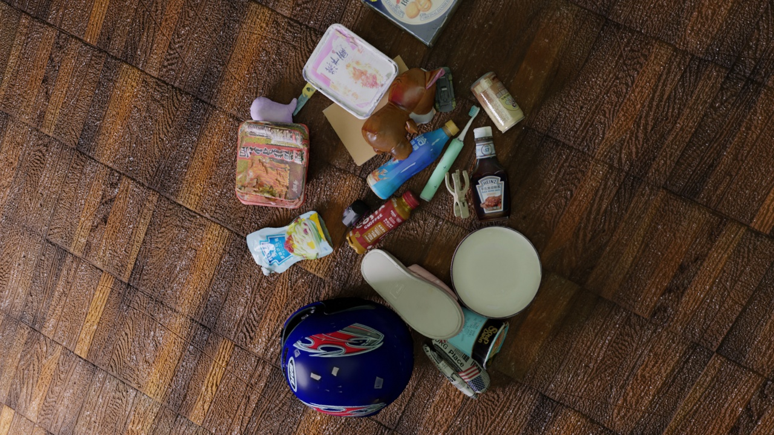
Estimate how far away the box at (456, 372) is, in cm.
121.2
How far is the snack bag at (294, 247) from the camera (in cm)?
126.8
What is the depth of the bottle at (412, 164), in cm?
116.8
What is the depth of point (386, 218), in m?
1.173
